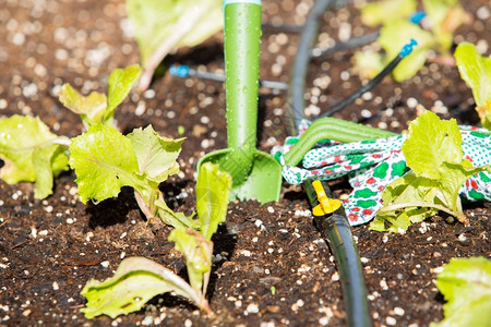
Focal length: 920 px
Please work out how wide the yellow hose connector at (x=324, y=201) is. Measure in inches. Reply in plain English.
Something like 0.8 inches.
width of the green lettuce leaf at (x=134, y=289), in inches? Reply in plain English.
Looks like 1.6 inches.
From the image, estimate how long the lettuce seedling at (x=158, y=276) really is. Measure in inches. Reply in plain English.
Around 5.7 inches, longest side.
